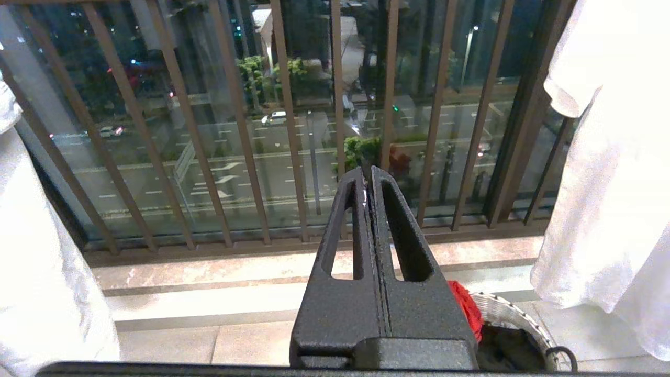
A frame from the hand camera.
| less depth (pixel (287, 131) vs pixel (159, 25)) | pixel (159, 25) |
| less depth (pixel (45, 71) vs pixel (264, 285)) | pixel (45, 71) |
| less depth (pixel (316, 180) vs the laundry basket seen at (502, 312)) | the laundry basket seen at (502, 312) |
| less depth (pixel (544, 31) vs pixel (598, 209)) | pixel (598, 209) |
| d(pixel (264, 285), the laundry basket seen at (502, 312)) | 78.0 centimetres |
